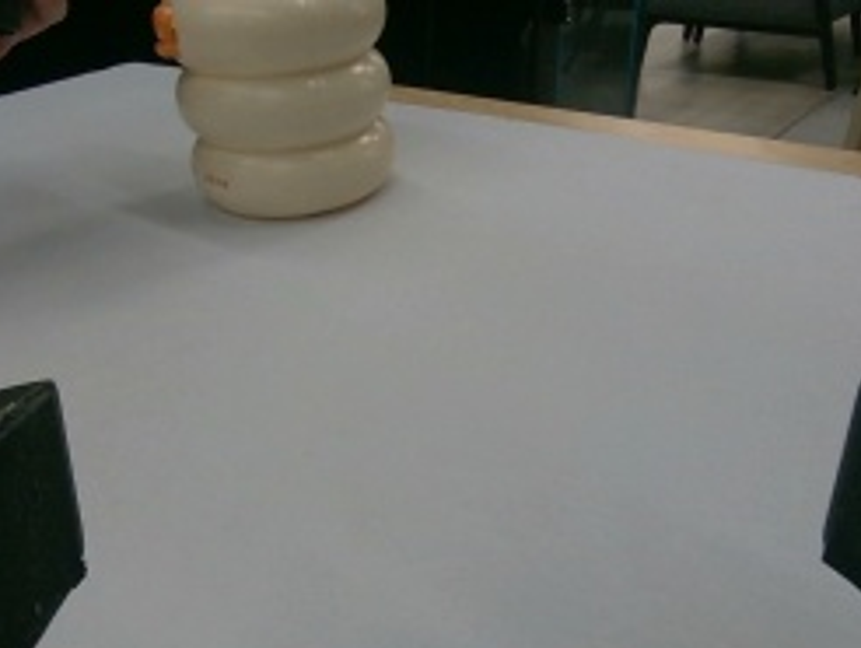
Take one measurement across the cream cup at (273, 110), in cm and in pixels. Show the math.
Actual span ≈ 9.4 cm
Edge pixels: (180, 110), (383, 110)
Span in the image = 383 - 180 = 203 px
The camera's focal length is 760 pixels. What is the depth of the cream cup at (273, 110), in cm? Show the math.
Distance = focal length · actual span / span in the image = 760 · 9.4 / 203 = 35.2 cm
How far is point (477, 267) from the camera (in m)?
0.316
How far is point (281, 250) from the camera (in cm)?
34.3
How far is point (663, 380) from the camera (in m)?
0.243
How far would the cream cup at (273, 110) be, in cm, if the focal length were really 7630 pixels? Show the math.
Distance = focal length · actual span / span in the image = 7630 · 9.4 / 203 = 353.3 cm
